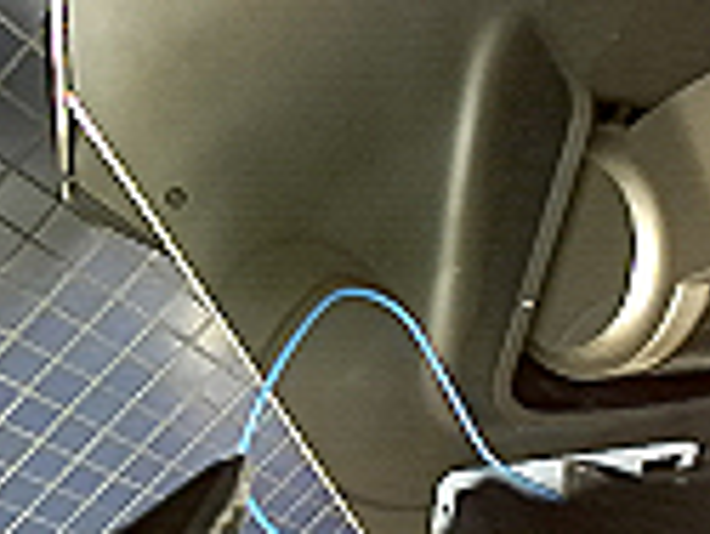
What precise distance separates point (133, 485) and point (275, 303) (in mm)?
536

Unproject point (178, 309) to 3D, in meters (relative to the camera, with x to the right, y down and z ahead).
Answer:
(-0.206, 0.050, 0.579)

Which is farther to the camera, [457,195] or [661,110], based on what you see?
[457,195]

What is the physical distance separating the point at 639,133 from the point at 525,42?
69mm

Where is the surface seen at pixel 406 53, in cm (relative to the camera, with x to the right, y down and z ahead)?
(2.4, -10.2, 25.0)

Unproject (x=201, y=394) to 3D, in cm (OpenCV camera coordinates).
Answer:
(-19.6, 16.3, 63.2)

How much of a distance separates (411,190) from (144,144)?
0.434ft

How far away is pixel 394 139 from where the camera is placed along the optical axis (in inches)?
10.21

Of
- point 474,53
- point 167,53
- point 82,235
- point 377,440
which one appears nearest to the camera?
point 167,53

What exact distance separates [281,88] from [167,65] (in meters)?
0.050

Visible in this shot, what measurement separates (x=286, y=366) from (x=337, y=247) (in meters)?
0.070

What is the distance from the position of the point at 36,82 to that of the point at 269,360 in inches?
14.87

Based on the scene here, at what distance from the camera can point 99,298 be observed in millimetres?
542

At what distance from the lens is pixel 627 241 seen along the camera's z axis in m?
0.228

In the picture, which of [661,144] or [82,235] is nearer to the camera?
[661,144]

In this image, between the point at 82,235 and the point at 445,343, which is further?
the point at 82,235

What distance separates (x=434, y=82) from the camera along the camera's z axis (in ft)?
0.847

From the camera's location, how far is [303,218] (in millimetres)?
254

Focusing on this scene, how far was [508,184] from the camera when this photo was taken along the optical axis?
0.857 feet

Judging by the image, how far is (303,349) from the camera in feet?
0.891

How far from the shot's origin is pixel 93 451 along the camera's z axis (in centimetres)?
60.9

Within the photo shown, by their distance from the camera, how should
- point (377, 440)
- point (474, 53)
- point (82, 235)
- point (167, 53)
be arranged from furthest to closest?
point (82, 235) > point (377, 440) > point (474, 53) > point (167, 53)

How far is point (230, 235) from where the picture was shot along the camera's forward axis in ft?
0.799
